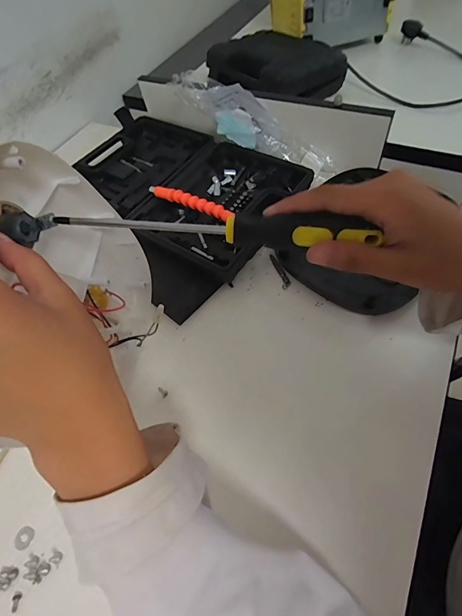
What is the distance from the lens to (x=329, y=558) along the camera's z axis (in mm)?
254

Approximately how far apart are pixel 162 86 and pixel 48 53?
21.7 centimetres

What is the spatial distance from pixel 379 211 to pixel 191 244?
0.841 feet

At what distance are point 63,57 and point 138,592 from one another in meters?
0.738

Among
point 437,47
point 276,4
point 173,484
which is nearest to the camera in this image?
point 173,484

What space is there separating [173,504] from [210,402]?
0.516 feet

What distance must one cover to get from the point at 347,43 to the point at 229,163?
0.440 m

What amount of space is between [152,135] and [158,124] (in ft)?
0.069

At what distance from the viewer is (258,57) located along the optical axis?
540mm

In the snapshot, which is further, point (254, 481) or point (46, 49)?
point (46, 49)

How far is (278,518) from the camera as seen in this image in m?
0.272

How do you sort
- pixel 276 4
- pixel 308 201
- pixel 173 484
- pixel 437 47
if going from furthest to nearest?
pixel 276 4, pixel 437 47, pixel 308 201, pixel 173 484

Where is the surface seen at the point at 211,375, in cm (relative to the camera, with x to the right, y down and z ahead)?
(-2.0, 7.0, 34.3)

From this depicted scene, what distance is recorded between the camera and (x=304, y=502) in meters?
0.280

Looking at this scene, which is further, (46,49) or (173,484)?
(46,49)

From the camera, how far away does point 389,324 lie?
0.345 m

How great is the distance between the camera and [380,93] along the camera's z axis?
1.821 feet

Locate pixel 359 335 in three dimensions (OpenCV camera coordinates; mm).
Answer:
(138, 29, 344)

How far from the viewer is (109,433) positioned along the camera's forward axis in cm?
16.8

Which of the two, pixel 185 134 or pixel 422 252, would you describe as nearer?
pixel 422 252

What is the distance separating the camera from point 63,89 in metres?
0.587

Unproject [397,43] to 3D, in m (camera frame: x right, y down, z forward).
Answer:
(0.346, -0.548, 0.653)

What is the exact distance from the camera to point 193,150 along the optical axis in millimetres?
516
